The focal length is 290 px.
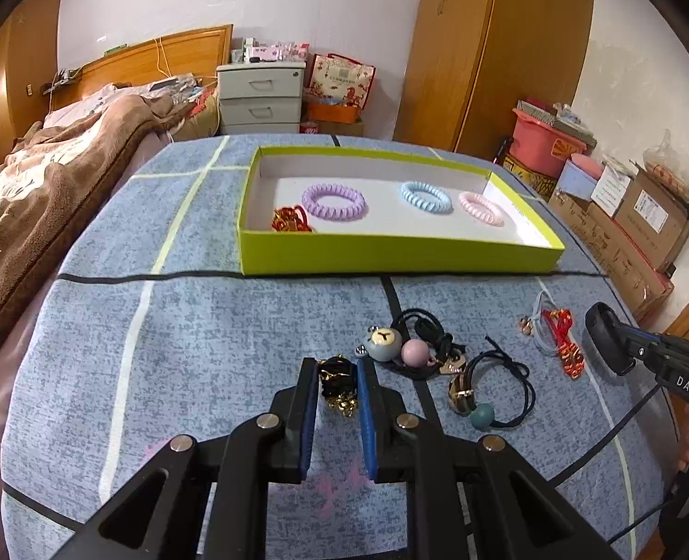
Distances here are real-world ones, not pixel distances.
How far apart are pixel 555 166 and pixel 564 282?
0.979 meters

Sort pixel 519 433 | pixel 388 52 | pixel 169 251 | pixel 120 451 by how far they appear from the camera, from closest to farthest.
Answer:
pixel 120 451 → pixel 519 433 → pixel 169 251 → pixel 388 52

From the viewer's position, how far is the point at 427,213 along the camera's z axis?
25.9cm

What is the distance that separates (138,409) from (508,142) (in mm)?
1301

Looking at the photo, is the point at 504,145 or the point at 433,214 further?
the point at 504,145

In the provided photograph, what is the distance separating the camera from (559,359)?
0.527 ft

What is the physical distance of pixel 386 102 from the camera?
5.079ft

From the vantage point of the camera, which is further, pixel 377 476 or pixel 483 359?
pixel 483 359

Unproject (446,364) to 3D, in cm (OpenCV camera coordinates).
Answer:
(5.6, 4.5, 14.4)

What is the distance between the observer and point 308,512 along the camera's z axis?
8.5cm

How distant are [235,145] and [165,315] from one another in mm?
282

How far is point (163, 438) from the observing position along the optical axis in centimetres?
9.6

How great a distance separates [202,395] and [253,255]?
84 mm

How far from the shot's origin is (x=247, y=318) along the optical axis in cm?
15.1

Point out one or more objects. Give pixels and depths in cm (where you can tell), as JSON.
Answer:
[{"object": "brown blanket", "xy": [40, 183]}, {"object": "green box", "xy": [387, 252], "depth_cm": 17.7}, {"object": "purple coil tie", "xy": [334, 201]}, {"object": "teal bead", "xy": [484, 412], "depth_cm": 11.9}, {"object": "bear hair tie", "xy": [384, 342]}, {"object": "red knotted cord", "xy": [567, 345]}]

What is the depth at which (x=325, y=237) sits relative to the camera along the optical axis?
0.160m

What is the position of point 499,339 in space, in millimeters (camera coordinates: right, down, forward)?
(104, 38, 167)

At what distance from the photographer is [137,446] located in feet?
0.292
